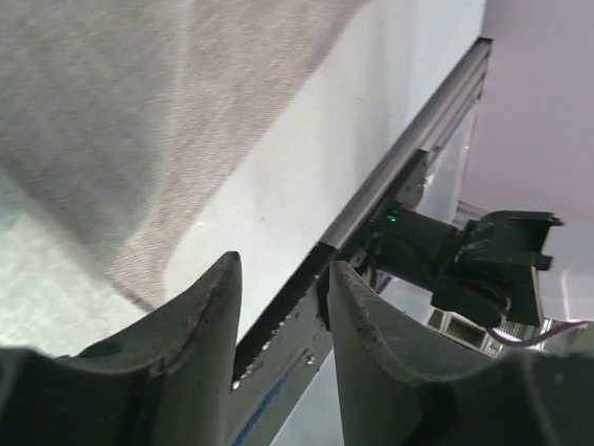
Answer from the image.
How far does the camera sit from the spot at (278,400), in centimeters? ~36.4 centimeters
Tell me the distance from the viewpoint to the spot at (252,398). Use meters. ~0.328 meters
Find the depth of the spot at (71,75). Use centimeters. ~13.3 centimeters
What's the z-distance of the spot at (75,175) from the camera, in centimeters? ~14.7 centimeters
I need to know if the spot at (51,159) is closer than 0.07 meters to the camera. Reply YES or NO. NO
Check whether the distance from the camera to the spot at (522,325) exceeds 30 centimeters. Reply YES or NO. YES
